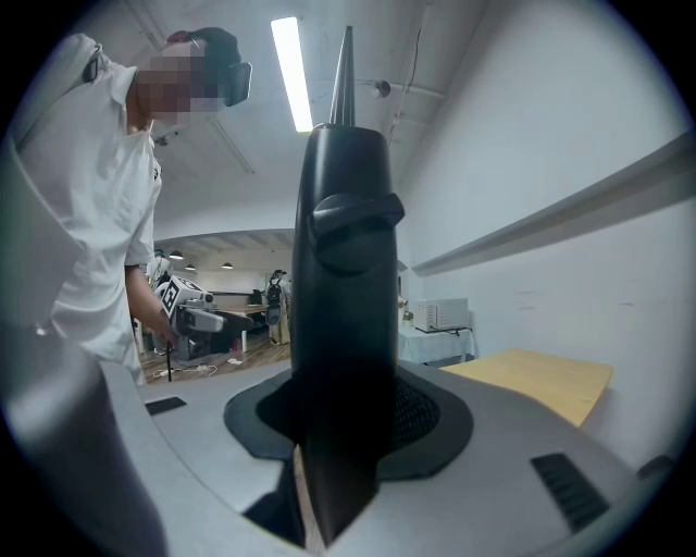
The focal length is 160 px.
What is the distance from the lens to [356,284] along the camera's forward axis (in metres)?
0.073

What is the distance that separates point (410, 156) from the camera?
224.4 cm

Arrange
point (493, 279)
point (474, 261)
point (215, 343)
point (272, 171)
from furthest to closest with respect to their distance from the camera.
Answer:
1. point (272, 171)
2. point (474, 261)
3. point (493, 279)
4. point (215, 343)

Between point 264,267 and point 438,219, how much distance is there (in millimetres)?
5070

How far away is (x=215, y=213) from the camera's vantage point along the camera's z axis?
2811mm

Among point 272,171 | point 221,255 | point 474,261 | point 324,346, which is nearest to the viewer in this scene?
point 324,346

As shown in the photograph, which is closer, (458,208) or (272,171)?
(458,208)

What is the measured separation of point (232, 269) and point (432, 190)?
5928mm

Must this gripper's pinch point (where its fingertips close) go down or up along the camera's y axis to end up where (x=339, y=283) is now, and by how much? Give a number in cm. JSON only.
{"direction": "up", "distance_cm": 5.0}

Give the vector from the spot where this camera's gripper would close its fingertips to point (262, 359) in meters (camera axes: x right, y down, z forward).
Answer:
(-1.438, 1.335, 2.301)

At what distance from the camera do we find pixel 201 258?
4723mm

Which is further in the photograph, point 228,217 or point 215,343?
point 228,217

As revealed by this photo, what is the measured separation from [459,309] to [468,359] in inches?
19.20

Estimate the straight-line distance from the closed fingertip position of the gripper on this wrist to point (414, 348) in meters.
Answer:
1.304

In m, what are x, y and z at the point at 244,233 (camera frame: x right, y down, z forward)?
(-2.118, -0.891, 2.945)

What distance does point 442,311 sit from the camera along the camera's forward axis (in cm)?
122.2

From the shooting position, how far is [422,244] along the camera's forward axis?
222.1 cm

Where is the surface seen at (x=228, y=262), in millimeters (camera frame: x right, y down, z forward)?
(-4095, -496, 4882)

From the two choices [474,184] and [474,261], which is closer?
[474,184]

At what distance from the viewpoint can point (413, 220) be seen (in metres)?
2.473

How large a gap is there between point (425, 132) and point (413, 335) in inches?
102.76

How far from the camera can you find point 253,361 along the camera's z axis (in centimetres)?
227.3

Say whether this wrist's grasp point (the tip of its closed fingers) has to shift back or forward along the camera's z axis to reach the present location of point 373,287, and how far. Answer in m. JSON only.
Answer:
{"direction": "back", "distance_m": 0.031}

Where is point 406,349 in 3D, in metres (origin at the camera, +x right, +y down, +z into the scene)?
(0.473, 0.596, 1.241)

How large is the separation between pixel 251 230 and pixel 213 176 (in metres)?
1.871

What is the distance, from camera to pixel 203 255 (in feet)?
15.575

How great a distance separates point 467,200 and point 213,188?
4.606 m
